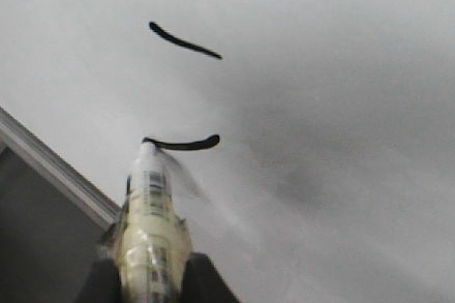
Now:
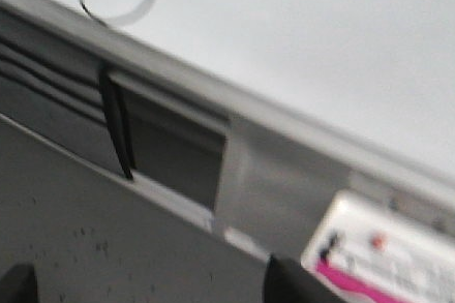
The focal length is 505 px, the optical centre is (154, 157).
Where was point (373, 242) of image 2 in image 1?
out of view
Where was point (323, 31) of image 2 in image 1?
out of view
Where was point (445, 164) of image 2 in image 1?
out of view
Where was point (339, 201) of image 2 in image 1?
out of view
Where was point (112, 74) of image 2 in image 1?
hidden
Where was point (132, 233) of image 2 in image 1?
hidden
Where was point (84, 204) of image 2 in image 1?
hidden
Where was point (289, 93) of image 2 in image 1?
out of view
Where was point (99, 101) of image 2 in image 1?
hidden
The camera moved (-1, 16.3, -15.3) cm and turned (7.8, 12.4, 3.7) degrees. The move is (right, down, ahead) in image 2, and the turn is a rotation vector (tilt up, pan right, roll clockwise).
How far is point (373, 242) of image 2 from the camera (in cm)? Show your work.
Match in image 1: out of view, so can't triangulate
Estimated depth: about 43.1 cm
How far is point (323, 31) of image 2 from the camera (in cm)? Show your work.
Match in image 1: out of view, so can't triangulate
Estimated depth: about 29.5 cm
